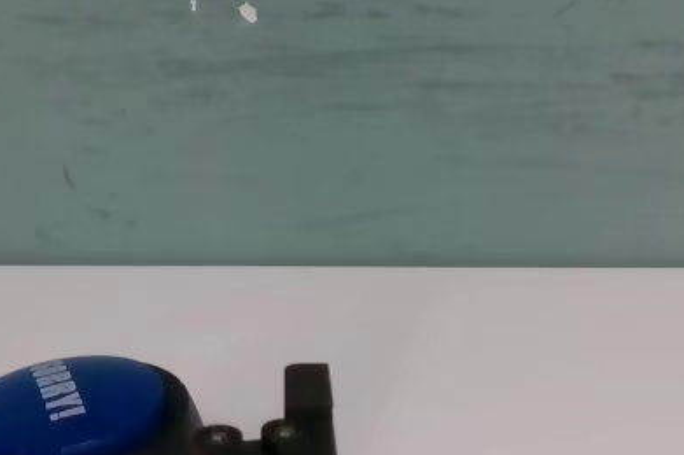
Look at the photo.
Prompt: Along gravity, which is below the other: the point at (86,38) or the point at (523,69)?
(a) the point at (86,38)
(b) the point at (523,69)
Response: b

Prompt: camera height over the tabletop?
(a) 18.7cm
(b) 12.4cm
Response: a

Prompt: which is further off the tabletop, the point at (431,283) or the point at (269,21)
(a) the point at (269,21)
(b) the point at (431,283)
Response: a

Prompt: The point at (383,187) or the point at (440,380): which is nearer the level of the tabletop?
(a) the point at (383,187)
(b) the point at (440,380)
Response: b

